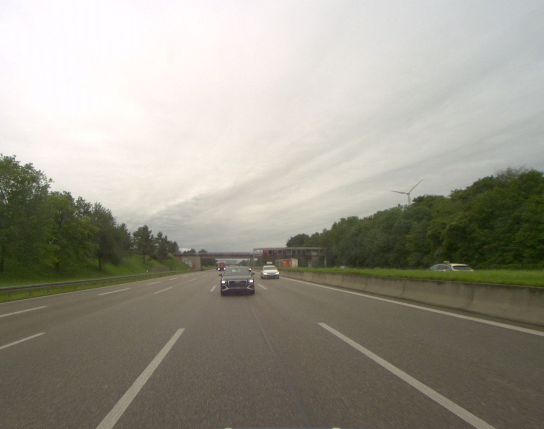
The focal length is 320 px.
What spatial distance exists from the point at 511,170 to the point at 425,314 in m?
64.4

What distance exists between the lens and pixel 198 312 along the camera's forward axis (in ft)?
35.2

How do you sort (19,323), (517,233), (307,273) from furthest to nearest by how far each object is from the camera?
(517,233) → (307,273) → (19,323)

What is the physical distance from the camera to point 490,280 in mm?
11040

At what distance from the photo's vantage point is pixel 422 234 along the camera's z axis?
6605cm

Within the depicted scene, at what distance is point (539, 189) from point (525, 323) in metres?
50.8

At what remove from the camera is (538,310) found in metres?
7.57

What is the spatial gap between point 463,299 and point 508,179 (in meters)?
64.3

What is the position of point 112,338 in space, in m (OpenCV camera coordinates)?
(-3.86, 2.96, 6.85)

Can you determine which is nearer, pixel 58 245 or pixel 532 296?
pixel 532 296

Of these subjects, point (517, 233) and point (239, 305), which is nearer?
point (239, 305)

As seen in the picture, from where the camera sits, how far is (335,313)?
10241 mm

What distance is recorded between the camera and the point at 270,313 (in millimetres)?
10764

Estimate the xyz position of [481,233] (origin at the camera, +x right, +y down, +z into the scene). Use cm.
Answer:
(2947, 335, 5095)

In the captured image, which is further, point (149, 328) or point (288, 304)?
point (288, 304)

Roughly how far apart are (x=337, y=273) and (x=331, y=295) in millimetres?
5579

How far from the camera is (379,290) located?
14792mm

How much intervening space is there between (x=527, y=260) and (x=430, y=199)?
4585 centimetres

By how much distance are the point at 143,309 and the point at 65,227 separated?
37.9 metres

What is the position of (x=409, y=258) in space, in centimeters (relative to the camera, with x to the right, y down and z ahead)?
(2747, 966, 6977)

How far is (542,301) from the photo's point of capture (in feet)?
24.8

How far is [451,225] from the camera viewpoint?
55254 millimetres

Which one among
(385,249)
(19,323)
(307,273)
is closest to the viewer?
(19,323)
